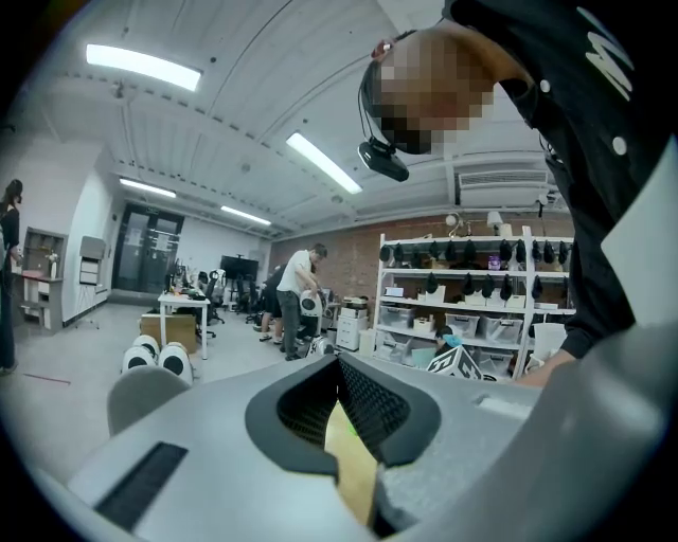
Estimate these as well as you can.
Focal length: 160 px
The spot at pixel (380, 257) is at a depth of 232.2 centimeters.
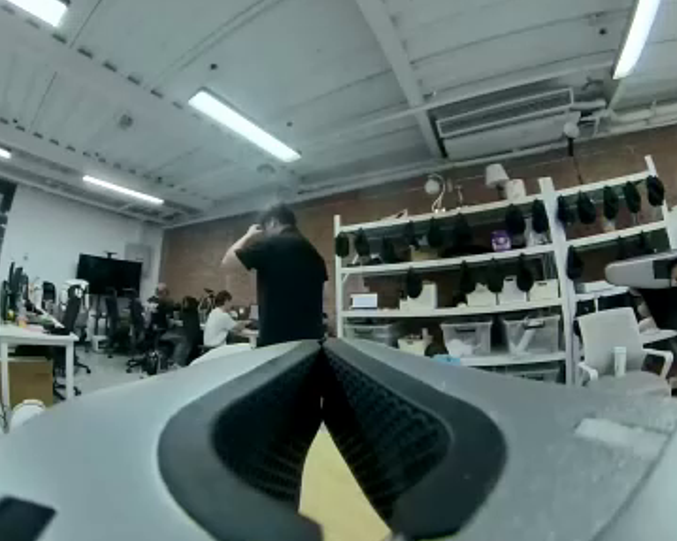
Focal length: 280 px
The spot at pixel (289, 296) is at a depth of 166.4 centimeters.
